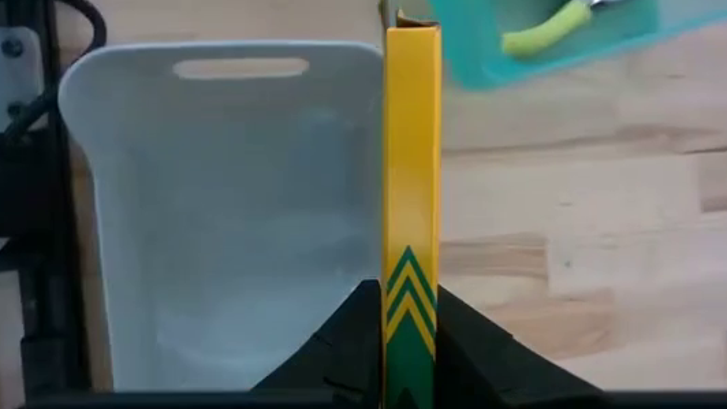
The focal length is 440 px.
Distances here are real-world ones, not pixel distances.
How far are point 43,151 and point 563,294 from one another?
31.4 cm

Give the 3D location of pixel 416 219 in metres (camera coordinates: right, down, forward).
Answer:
(0.009, 0.003, 0.075)

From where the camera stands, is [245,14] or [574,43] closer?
[245,14]

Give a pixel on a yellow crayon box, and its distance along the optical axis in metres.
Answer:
(410, 163), 0.075 metres

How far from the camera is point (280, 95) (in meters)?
0.259

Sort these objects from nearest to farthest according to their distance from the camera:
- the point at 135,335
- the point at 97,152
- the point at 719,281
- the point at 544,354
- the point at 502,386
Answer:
the point at 502,386
the point at 97,152
the point at 135,335
the point at 544,354
the point at 719,281

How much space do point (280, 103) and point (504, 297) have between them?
185mm

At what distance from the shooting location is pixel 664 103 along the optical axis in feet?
1.033

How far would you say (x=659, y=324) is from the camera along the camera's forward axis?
0.306m

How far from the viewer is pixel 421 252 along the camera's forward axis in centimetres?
7.5

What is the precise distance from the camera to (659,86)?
0.314 meters

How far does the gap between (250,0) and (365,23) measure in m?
0.069

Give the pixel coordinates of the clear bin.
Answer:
(238, 231)

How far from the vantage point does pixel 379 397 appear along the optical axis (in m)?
0.075

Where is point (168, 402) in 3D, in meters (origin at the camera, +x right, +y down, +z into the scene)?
(-0.016, 0.016, 0.034)

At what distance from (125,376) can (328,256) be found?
0.390 ft

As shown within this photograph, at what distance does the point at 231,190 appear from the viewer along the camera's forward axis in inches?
9.89

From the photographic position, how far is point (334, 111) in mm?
264

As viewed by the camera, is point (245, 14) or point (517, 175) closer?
point (245, 14)
